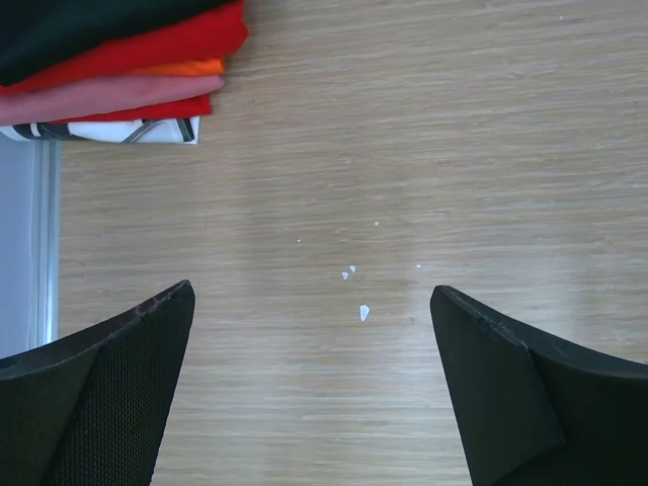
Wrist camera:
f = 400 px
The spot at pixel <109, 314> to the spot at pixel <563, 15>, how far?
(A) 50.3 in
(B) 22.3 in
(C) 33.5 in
B
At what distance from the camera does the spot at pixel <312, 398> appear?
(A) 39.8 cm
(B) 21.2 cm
A
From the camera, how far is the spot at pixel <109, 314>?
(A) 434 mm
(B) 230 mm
A
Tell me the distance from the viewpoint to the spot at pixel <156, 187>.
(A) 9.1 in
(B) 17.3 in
B
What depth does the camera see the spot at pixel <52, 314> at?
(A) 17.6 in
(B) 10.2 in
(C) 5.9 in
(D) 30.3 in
A
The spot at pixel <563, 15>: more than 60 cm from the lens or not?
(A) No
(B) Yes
A
